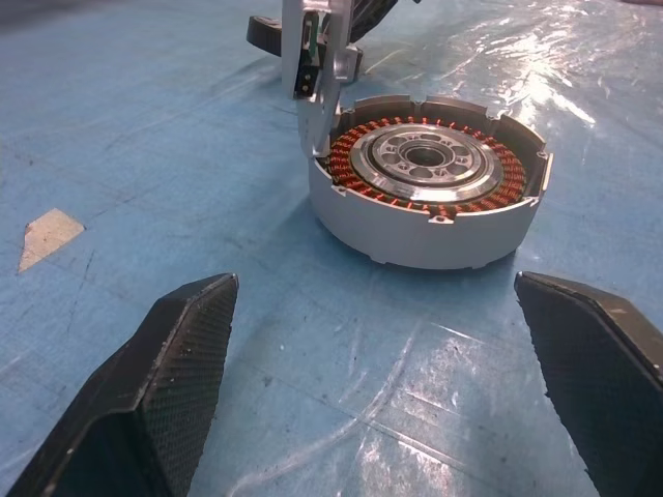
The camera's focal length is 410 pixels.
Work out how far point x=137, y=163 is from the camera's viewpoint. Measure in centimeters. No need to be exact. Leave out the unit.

20

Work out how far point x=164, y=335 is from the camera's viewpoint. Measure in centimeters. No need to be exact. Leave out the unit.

7

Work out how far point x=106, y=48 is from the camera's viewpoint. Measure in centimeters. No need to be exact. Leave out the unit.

33

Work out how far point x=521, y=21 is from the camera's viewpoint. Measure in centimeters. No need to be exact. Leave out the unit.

40

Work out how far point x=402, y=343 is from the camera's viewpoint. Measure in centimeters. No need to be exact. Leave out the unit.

13

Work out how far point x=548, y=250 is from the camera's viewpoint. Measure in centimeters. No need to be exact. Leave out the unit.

16

